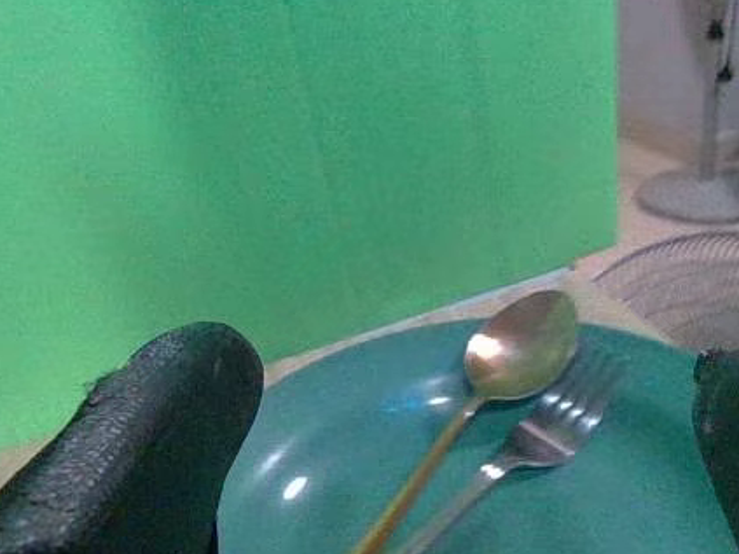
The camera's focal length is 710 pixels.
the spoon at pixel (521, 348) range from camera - 29.7 cm
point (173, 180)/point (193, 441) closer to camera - point (193, 441)
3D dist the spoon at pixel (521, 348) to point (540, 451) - 4.5 cm
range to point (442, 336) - 32.7 cm
